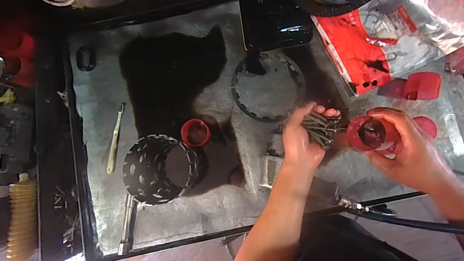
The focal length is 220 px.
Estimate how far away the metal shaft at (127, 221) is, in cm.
53.6
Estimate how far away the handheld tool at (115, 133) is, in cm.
57.1
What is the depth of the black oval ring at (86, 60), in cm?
59.5
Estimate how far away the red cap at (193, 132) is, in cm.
55.0
